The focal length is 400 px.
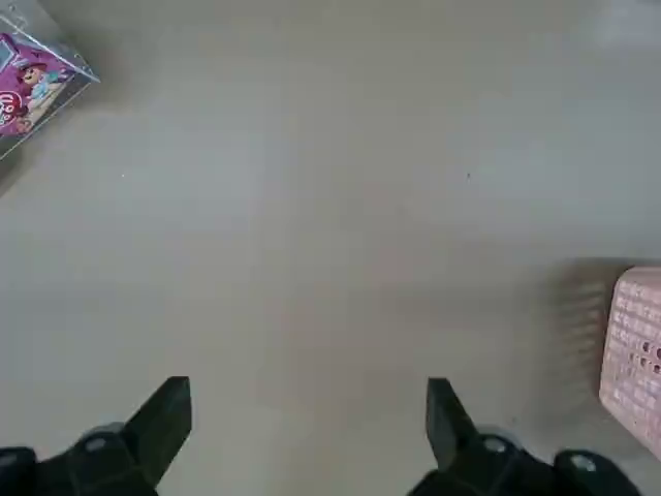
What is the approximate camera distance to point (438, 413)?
0.119m

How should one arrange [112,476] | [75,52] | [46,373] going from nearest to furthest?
[112,476] → [75,52] → [46,373]

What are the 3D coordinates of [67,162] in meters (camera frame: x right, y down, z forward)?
(-0.390, -0.134, 0.586)

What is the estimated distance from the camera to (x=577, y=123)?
1.885 ft

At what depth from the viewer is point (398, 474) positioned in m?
0.646

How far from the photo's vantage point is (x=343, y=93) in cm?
57.1

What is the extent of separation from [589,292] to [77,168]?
789mm

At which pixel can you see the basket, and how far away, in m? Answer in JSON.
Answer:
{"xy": [635, 351], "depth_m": 0.536}

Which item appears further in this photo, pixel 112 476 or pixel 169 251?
pixel 169 251

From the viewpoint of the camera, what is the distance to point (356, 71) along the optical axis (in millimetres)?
567

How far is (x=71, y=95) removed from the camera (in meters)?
0.562

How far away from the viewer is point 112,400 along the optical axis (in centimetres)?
63.2

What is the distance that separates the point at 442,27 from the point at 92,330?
0.688 m

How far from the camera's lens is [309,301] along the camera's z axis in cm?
61.0

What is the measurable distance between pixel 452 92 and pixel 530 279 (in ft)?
0.985

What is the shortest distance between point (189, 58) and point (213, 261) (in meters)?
0.294

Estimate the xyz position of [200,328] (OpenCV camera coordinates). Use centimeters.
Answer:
(-20.2, 11.5, 61.6)
